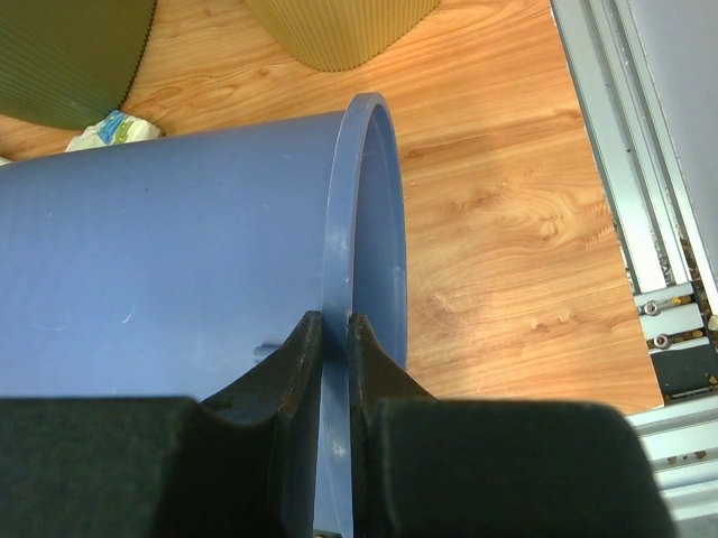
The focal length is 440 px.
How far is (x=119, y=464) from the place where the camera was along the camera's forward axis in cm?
3.1

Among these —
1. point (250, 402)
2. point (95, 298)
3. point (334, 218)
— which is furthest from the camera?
point (95, 298)

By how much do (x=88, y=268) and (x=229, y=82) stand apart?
28.4cm

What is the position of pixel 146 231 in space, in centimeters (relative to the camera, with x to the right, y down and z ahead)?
(-8.7, -1.4, 18.1)

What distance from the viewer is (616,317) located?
361 mm

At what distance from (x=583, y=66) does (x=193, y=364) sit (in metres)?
0.40

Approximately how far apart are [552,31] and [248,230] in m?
0.35

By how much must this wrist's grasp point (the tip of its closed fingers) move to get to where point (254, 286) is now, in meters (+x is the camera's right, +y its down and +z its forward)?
(-0.031, -0.012, 0.013)

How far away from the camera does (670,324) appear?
0.37 meters

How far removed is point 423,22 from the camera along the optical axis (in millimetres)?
388

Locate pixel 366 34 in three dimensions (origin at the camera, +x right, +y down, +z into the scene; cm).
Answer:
(0.9, -18.7, 34.9)

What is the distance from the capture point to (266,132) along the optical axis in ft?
0.65

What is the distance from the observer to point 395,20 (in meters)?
0.35

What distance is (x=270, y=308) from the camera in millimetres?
159

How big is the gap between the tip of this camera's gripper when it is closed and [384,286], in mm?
144

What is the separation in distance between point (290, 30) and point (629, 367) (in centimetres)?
38.4

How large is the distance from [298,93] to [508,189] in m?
0.21

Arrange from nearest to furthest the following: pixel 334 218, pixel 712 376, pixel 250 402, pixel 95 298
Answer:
pixel 250 402, pixel 334 218, pixel 95 298, pixel 712 376

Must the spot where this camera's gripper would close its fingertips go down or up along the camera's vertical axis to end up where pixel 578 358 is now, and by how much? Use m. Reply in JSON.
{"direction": "down", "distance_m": 0.057}

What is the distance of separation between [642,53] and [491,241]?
235mm

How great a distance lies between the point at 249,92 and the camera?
15.91 inches

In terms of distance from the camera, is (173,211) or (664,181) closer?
(173,211)

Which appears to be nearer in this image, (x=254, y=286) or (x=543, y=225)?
(x=254, y=286)

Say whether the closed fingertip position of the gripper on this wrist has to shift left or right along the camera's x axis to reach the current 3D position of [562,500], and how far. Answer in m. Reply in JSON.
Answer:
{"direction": "right", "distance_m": 0.020}

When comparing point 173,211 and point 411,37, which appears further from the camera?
point 411,37

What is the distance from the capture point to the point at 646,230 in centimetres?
37.9

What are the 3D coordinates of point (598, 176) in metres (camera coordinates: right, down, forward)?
(0.206, -0.076, 0.367)
